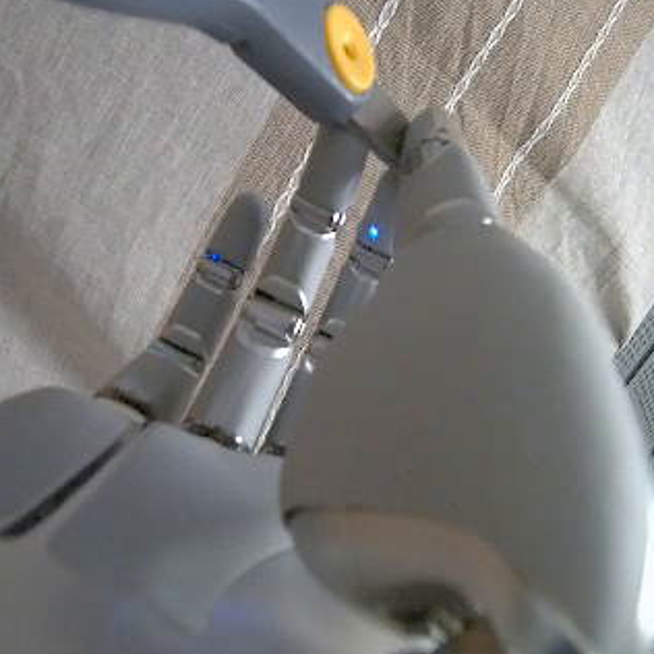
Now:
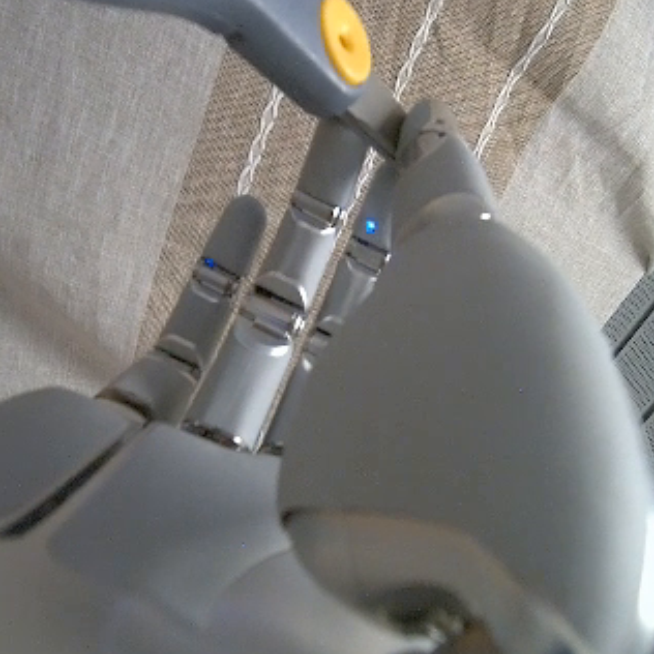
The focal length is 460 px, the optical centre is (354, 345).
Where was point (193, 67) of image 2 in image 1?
[253, 96]
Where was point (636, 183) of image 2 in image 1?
[614, 262]
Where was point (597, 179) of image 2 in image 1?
[581, 254]
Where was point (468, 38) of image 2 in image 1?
[485, 117]
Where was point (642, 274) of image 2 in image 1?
[616, 349]
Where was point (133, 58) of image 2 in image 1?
[202, 78]
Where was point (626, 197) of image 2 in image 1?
[604, 274]
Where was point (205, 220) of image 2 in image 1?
hidden
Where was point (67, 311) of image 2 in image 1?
[82, 302]
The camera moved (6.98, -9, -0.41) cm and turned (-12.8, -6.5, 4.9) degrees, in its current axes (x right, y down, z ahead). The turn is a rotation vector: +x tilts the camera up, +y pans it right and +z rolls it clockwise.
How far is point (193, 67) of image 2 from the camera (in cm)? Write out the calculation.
Match in image 1: (253, 96)
Lens distortion: small, but non-square pixels can throw off triangulation
Depth ≈ 41.0 cm
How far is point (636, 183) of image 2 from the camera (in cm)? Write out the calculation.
Match in image 1: (614, 262)
Lens distortion: small, but non-square pixels can throw off triangulation
Depth ≈ 54.4 cm
